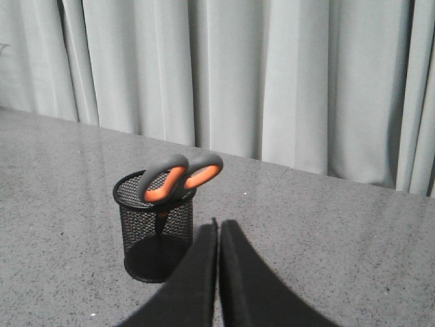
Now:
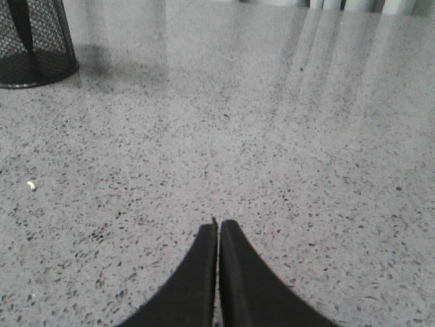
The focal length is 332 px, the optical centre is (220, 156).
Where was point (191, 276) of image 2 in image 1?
on the gripper
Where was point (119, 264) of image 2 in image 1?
out of view
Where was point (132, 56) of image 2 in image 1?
hidden
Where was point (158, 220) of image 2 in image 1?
out of view
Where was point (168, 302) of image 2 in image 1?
on the gripper
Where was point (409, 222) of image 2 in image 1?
out of view
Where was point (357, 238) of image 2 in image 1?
out of view
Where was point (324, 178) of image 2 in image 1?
out of view
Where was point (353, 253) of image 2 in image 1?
out of view
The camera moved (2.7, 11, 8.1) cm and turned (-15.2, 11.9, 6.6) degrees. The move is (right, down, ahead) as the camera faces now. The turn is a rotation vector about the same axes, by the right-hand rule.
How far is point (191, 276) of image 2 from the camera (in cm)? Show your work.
Same point in image 1: it moves with the camera, so can't triangulate
Depth ≈ 8.0 cm
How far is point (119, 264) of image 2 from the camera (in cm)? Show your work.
Same point in image 1: out of view, so can't triangulate
Depth ≈ 15.1 cm
